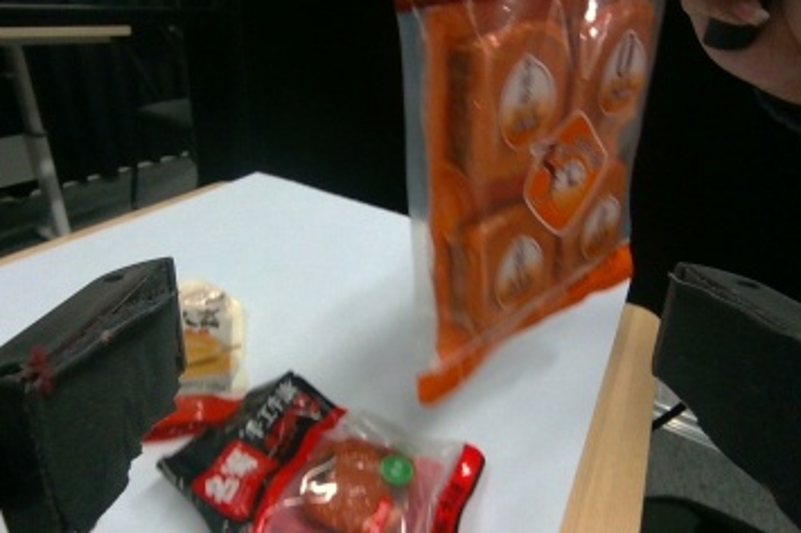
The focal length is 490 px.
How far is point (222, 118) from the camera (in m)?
1.497
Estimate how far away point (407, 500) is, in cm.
24.6
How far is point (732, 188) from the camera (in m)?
0.883
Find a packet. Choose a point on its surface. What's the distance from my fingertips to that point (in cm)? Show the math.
Where the fingertips would meet: pixel (414, 295), depth ≈ 11.4 cm
Packet: pixel (307, 468), depth ≈ 25.8 cm
Forward = object depth − fingertip depth = 25.8 − 11.4 = 14.4 cm
Right of the fingertips ≈ -4.4 cm
Down from the fingertips ≈ 10.1 cm
Distance = √(forward² + right² + down²) = √(14.4² + (-4.4)² + 10.1²) = 18.1 cm
